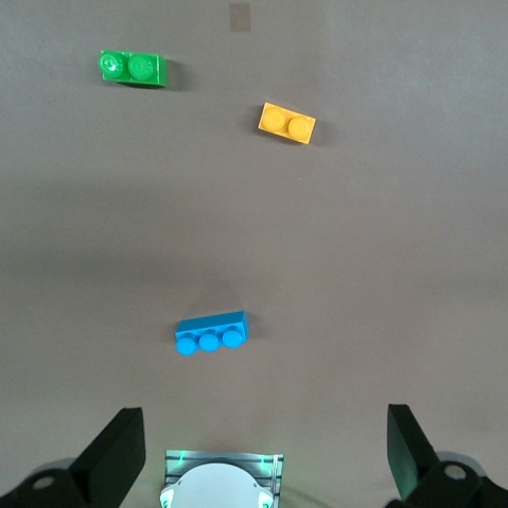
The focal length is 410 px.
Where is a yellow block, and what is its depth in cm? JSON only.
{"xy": [287, 122], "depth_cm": 48.5}
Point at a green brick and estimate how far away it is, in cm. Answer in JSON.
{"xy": [132, 69], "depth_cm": 44.5}
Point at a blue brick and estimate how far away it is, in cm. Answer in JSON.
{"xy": [212, 332], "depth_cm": 57.1}
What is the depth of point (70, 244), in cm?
55.6
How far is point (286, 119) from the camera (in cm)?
48.5
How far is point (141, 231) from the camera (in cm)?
55.5
